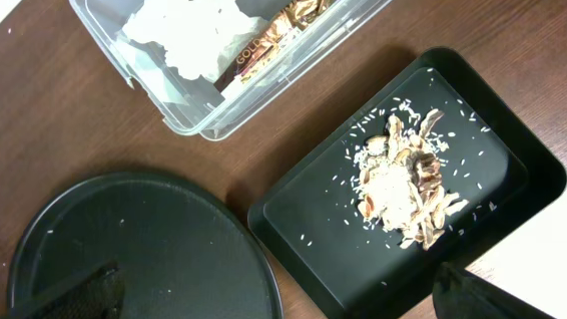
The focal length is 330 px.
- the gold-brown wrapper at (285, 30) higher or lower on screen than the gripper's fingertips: higher
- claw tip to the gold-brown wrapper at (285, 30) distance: 296 millimetres
